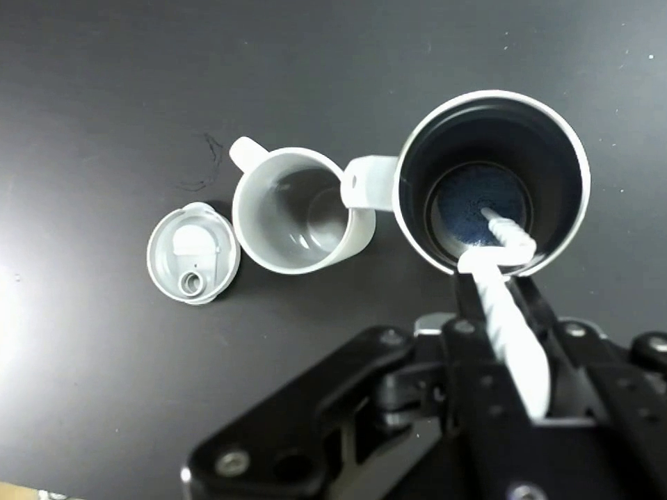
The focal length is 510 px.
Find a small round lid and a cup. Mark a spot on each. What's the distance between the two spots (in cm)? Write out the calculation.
Small round lid: pixel (193, 243), depth ≈ 47.5 cm
Cup: pixel (301, 233), depth ≈ 45.3 cm
Offset across the image ≈ 10.5 cm
Depth offset = 47.5 - 45.3 = 2.2 cm
Distance = √(offset across the image² + depth offset²) = √(10.5² + 2.2²) = 10.7 cm
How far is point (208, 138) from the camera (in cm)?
48.4
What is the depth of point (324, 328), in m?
0.475
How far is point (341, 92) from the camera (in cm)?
46.7
